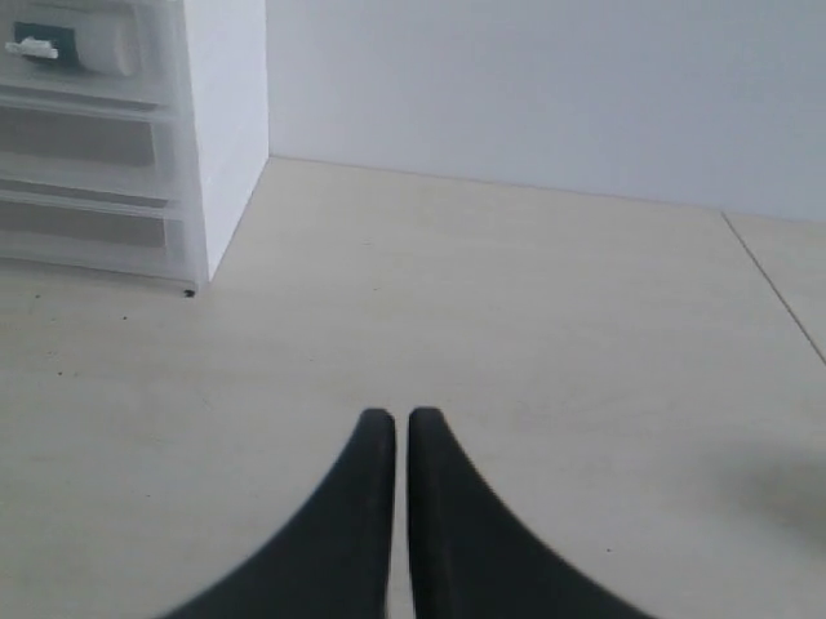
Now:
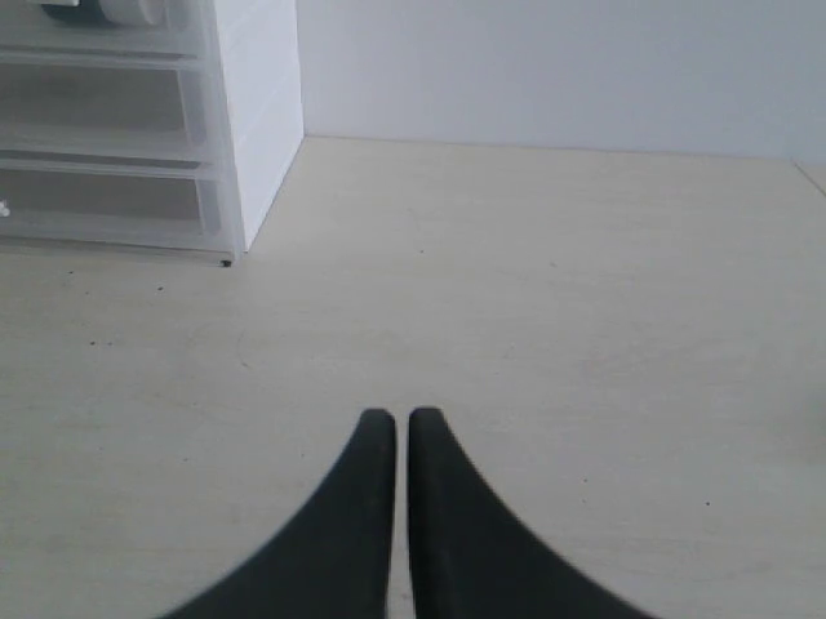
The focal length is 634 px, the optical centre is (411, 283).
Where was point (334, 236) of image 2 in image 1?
[294, 268]
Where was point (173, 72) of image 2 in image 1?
[146, 123]
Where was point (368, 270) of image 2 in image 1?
[325, 306]
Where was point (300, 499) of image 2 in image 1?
[251, 538]
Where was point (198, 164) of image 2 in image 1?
[166, 202]
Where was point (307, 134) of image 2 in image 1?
[272, 155]
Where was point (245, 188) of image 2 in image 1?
[211, 224]
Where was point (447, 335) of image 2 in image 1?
[394, 377]
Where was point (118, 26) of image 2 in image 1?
[95, 74]
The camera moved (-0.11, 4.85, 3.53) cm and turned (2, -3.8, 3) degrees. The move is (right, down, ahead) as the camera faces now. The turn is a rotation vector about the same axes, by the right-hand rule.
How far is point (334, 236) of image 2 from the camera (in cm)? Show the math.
In image 1: (294, 268)
Lens distortion: small
Corrected for the turn = (294, 268) rotated by (-2, 3.8, -3) degrees = (337, 295)
Disparity in y = 295 - 236 = 59 px
Pixels from centre = 295 - 283 = 12 px
Depth = (focal length × move down - pixels from centre × move ahead) / disparity = (634 × 4.85 - 12 × 3.53) / 59 = (3074.9 - 42.36) / 59 = 3032.54 / 59 = 51.4 cm
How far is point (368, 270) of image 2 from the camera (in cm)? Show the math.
In image 1: (325, 306)
Lens distortion: small
Corrected for the turn = (325, 306) rotated by (-2, 3.8, -3) degrees = (369, 331)
Disparity in y = 331 - 270 = 61 px
Pixels from centre = 331 - 283 = 48 px
Depth = (focal length × move down - pixels from centre × move ahead) / disparity = (634 × 4.85 - 48 × 3.53) / 61 = (3074.9 - 169.44) / 61 = 2905.46 / 61 = 47.6 cm
